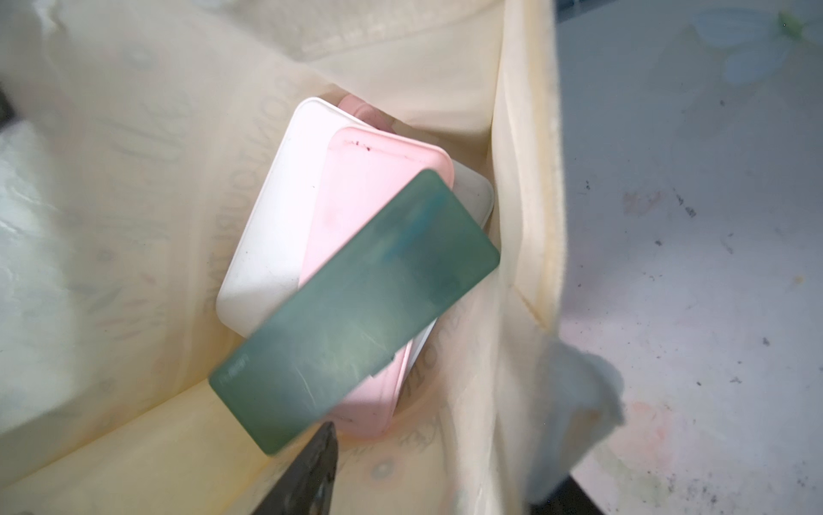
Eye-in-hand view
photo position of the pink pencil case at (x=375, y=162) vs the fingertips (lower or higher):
Higher.
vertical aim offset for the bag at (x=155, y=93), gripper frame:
Up 9.6 centimeters.
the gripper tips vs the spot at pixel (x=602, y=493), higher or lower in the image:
Higher.
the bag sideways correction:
Left 14.5 centimeters.
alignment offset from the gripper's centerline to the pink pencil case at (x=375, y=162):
Left 2.4 centimeters, then up 6.3 centimeters.
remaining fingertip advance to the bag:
11.8 centimeters.
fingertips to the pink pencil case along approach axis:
11.2 centimeters.
